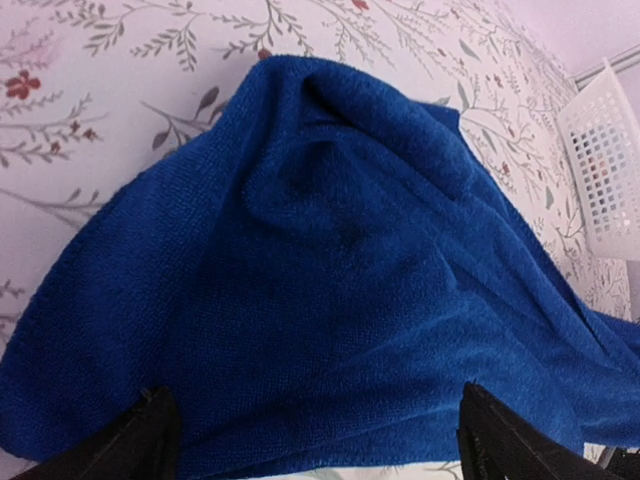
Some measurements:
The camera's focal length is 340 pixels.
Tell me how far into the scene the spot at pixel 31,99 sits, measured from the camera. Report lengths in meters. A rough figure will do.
0.09
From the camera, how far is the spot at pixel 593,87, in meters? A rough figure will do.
0.29
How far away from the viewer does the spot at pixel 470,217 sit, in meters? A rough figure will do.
0.17
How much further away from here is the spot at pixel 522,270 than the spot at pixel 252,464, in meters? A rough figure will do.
0.09
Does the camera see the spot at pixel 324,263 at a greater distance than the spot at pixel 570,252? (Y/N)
N
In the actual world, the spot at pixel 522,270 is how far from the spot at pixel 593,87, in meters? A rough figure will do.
0.30
